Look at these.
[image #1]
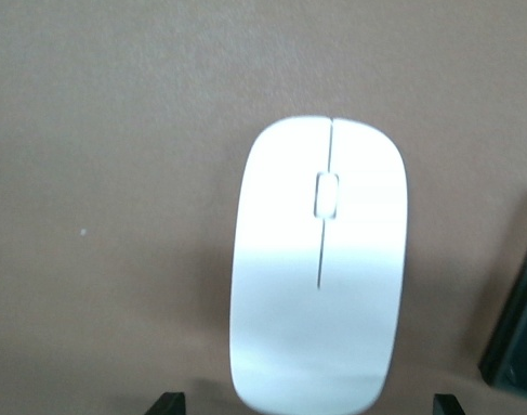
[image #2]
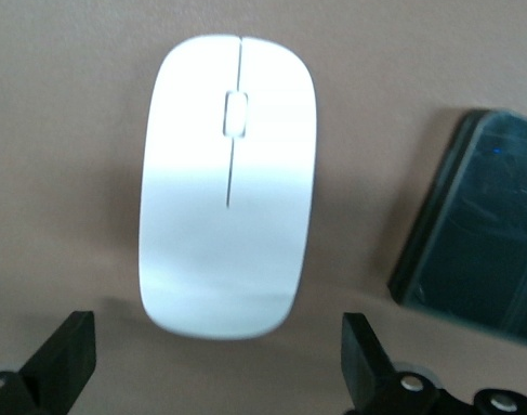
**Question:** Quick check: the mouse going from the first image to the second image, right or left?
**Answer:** Left.

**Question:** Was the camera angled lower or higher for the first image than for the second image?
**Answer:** Higher.

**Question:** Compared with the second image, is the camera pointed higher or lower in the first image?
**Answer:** Higher.

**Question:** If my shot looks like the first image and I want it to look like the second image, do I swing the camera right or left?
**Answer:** Right.

